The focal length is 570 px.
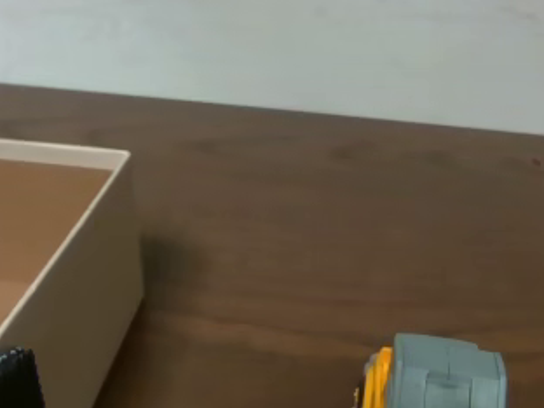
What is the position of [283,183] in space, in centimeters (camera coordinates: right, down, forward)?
(1.0, -1.7, 48.2)

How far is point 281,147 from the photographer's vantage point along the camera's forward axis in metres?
0.538

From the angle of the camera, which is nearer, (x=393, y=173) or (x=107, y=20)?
(x=393, y=173)

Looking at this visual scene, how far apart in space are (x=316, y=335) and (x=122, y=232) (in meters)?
0.126

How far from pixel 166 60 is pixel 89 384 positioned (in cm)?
39.5

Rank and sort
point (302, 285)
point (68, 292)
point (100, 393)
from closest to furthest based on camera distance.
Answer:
point (68, 292)
point (100, 393)
point (302, 285)

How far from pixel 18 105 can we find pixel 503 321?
19.81 inches

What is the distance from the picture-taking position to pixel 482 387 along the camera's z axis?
21.6cm

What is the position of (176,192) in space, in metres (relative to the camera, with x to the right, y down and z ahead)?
(-0.076, -0.010, 0.464)

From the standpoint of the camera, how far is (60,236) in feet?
1.104

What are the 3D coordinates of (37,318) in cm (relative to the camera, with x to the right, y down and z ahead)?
(-8.8, 4.3, 21.8)

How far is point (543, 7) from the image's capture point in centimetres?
52.0

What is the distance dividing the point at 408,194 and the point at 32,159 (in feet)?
0.973

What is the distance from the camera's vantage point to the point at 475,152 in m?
0.549

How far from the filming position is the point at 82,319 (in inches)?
10.34

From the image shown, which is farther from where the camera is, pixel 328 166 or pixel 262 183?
pixel 328 166

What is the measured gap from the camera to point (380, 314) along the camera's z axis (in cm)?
35.3

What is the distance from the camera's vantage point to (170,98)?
24.41 inches

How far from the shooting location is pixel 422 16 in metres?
0.538

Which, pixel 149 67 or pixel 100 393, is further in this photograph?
pixel 149 67

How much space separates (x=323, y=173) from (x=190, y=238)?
0.472ft

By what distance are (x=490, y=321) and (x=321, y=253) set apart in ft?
0.397

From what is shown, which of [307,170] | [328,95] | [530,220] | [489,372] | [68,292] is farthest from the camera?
[328,95]
